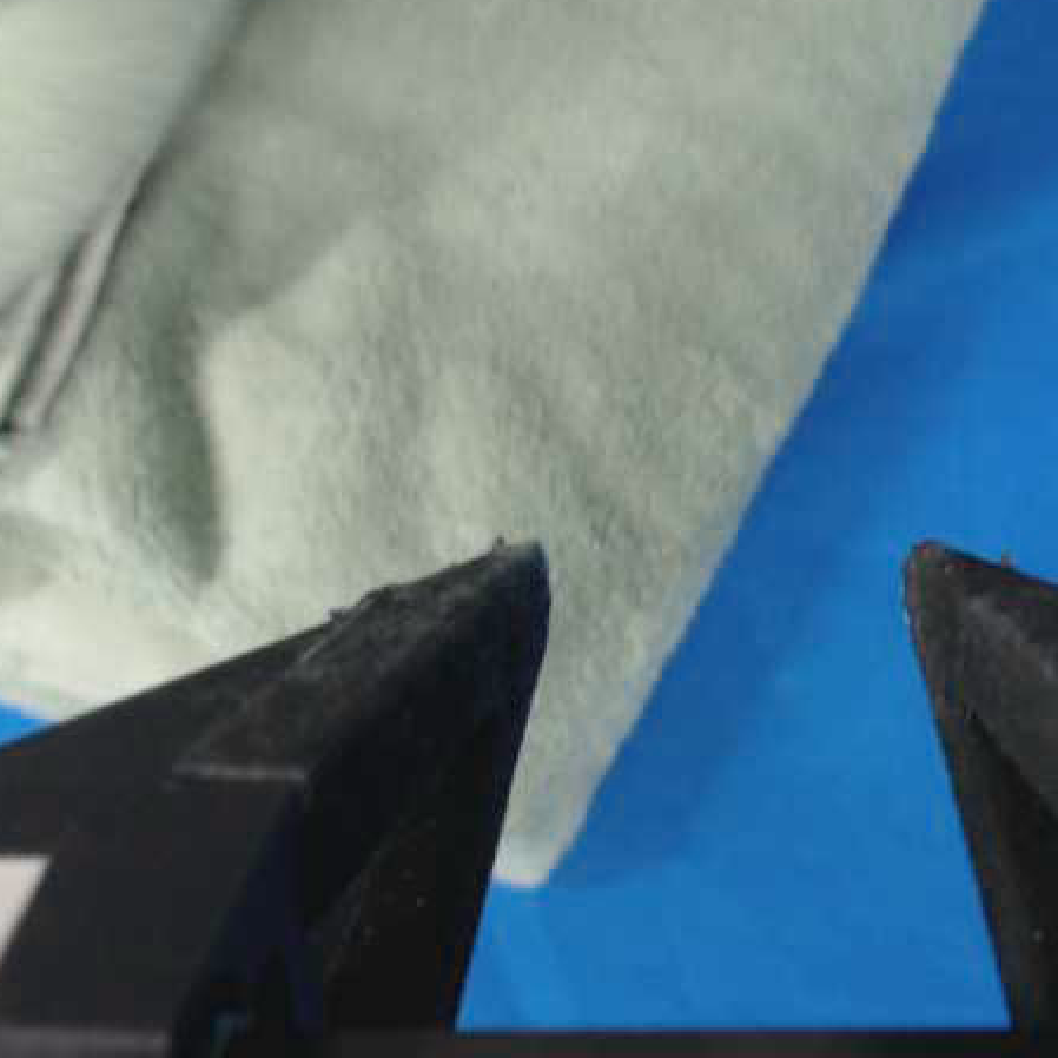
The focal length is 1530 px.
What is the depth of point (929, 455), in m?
0.359
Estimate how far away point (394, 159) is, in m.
0.335
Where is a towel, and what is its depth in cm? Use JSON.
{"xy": [498, 243], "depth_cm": 32.7}
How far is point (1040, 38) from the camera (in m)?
0.386
